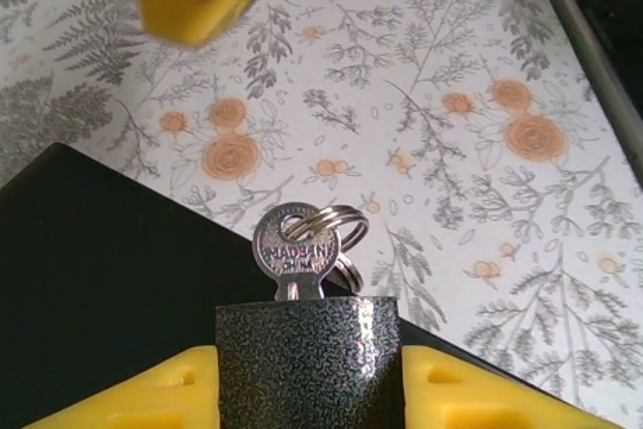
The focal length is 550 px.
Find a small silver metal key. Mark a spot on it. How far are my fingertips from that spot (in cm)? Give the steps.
Where the fingertips would meet: pixel (311, 377), depth ≈ 9.4 cm
Small silver metal key: pixel (298, 264), depth ≈ 9.8 cm
Forward = object depth - fingertip depth = 9.8 - 9.4 = 0.4 cm
Right of the fingertips ≈ -0.2 cm
Down from the fingertips ≈ -1.9 cm
Distance = √(forward² + right² + down²) = √(0.4² + (-0.2)² + (-1.9)²) = 2.0 cm
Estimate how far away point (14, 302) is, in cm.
11.5
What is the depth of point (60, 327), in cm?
11.1
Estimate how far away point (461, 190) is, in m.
0.339
